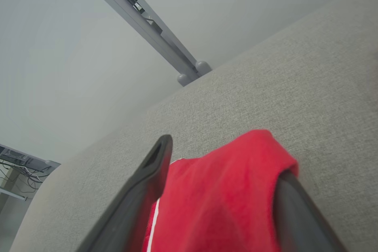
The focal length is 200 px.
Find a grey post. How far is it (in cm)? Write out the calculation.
Position in the image: (142, 21)
Opposite edges: (129, 24), (149, 4)
Size in the image = sqrt((149 - 129)^2 + (24 - 4)^2) = 28 px
Physical size ≈ 7.2 cm
Distance from the camera = focal length * physical size / size in the image = 200 * 7.2 / 28 = 51.4 cm
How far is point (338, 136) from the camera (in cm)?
15.8
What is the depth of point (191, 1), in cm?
48.8
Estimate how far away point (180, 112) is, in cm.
31.2
